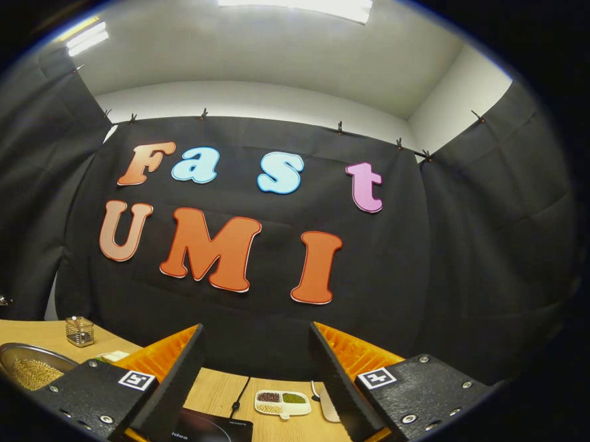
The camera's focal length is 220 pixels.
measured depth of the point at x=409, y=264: 31.0 in
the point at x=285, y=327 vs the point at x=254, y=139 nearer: the point at x=285, y=327
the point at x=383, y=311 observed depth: 27.7 in
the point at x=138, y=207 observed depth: 29.2 in
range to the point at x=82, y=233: 26.0 in
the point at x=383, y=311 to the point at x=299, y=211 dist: 20.6 in
